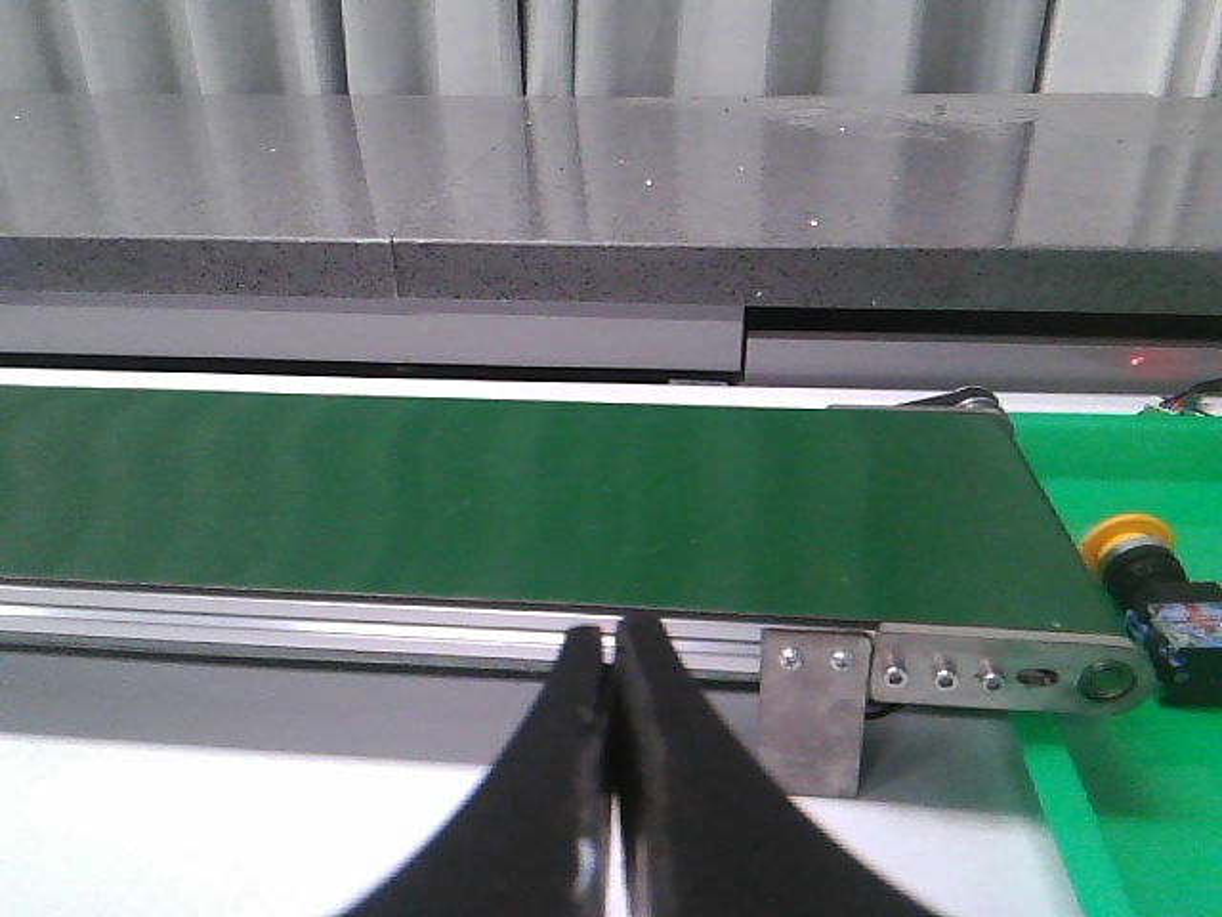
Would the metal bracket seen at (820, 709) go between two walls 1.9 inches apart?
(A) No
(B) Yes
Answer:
(B) Yes
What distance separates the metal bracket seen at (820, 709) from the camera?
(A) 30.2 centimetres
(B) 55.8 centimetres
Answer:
(A) 30.2 centimetres
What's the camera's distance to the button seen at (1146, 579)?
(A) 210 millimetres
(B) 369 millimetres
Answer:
(B) 369 millimetres
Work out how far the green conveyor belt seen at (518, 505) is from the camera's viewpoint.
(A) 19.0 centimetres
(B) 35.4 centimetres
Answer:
(B) 35.4 centimetres
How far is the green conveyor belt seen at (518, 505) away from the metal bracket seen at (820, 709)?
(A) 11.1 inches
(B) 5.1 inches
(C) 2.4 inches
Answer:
(B) 5.1 inches
